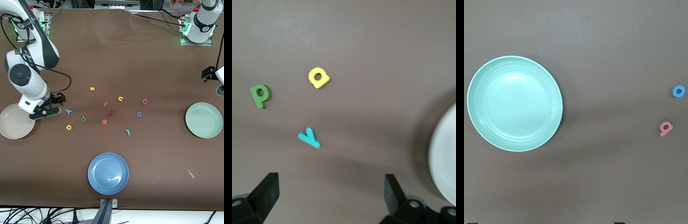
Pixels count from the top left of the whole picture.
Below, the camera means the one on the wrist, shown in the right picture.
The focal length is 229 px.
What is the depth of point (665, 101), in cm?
48.3
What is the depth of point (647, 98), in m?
0.481
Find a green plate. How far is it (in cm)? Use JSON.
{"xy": [515, 104], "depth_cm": 48.5}
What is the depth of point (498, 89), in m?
0.476
